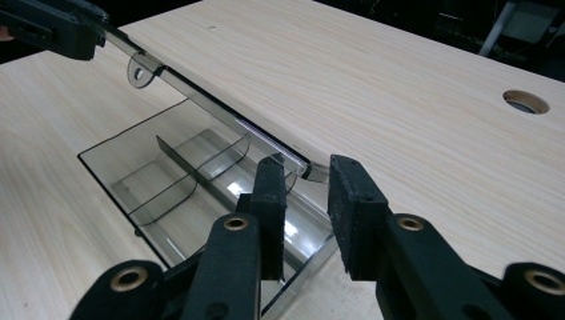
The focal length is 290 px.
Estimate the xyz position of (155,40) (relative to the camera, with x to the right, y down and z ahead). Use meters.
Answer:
(-0.196, -0.184, 0.444)

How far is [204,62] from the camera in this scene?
402mm

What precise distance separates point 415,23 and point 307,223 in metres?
1.653

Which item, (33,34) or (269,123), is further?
(269,123)

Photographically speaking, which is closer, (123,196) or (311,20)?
(123,196)

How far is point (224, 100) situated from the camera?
0.343 metres

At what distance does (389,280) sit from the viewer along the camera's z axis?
0.065 metres

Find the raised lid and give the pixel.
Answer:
(201, 94)

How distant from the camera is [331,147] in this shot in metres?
0.294

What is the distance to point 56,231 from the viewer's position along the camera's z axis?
22.5 centimetres

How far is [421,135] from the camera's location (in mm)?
309

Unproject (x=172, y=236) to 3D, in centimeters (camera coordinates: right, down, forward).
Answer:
(-8.4, 5.9, 22.1)

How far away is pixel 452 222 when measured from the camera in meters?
0.237

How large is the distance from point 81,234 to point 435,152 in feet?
1.065

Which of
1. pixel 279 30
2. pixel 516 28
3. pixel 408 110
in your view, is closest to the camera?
pixel 408 110

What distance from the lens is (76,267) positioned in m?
0.206

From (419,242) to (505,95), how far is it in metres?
0.421

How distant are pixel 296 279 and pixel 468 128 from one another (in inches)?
10.63
